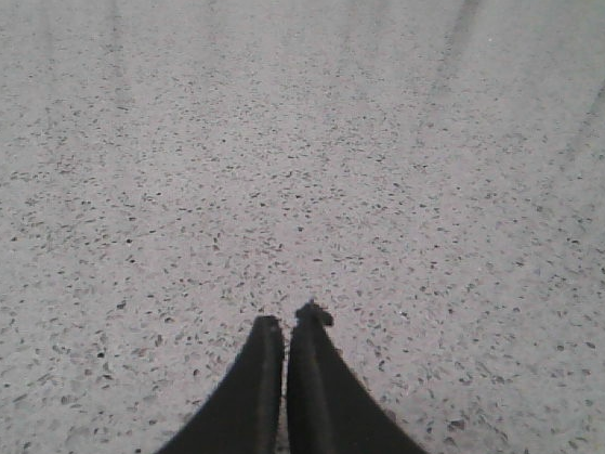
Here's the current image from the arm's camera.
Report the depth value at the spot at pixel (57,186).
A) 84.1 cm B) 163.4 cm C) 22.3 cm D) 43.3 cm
C) 22.3 cm
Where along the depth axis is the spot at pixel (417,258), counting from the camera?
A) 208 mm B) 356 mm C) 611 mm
A) 208 mm
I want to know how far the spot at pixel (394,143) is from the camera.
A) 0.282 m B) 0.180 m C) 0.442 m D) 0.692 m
A) 0.282 m
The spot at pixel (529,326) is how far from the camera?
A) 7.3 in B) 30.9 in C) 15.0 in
A) 7.3 in
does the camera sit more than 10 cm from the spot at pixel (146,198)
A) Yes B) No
A) Yes
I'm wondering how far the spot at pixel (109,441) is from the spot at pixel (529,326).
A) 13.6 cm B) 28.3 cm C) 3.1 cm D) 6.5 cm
A) 13.6 cm
